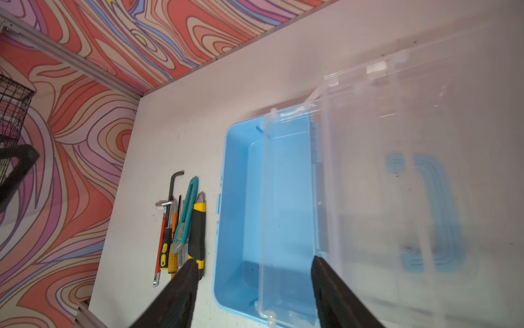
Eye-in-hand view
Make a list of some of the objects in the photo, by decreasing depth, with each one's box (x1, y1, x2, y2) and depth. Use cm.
yellow black screwdriver: [168, 195, 182, 279], 39.9 cm
teal utility knife: [170, 176, 198, 254], 39.3 cm
blue plastic box: [213, 115, 316, 324], 31.2 cm

